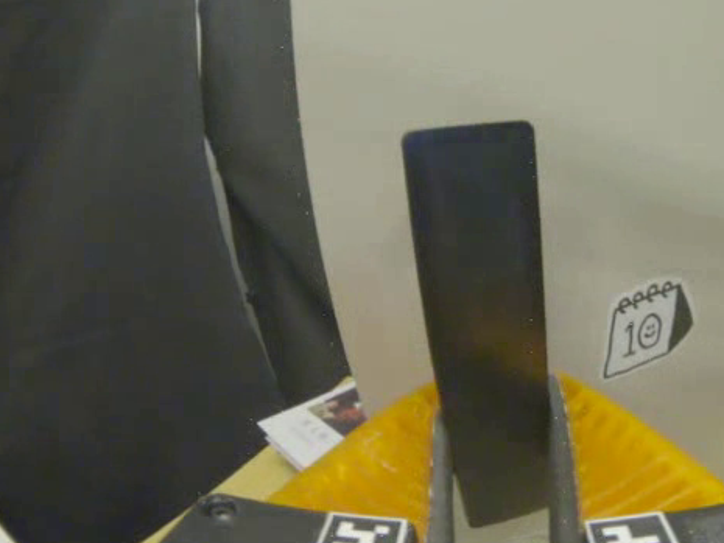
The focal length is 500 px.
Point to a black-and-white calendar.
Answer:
[648,327]

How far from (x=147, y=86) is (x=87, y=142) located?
7.46 inches

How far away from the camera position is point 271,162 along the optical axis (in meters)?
1.01

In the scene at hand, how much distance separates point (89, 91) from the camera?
85.2 cm

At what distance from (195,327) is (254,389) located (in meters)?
0.24

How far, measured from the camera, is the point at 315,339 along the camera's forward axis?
1.13m

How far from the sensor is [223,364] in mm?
1136

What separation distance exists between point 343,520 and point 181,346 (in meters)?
1.08

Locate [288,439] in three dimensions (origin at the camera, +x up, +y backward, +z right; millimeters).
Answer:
(-277, -681, -118)

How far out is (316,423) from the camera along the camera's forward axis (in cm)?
69.8

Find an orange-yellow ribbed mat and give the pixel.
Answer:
(639, 461)

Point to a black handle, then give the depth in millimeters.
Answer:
(478, 304), 111 millimeters

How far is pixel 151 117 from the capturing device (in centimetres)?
95.5

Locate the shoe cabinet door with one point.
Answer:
[576, 87]

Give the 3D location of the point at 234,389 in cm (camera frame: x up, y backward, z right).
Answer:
(-33.2, -116.2, -32.1)

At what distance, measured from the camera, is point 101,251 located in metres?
0.93

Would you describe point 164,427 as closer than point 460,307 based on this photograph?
No

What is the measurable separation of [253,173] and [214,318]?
14.95 inches

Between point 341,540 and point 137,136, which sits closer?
point 341,540

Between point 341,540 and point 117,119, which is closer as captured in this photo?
point 341,540

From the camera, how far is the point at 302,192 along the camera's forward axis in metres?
1.00
